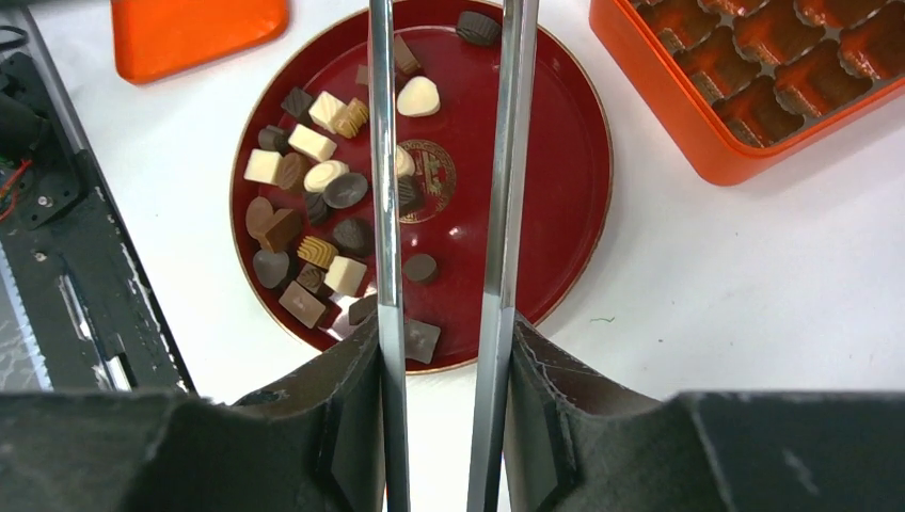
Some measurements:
Suppose someone pokes the orange box located at 752,88 so it slides right in the picture; does it go away from the centre or toward the centre of the frame?
A) toward the centre B) away from the centre
B)

Would swinging the camera left bring the orange box located at 752,88 closer to the middle of the image?
A) no B) yes
A)

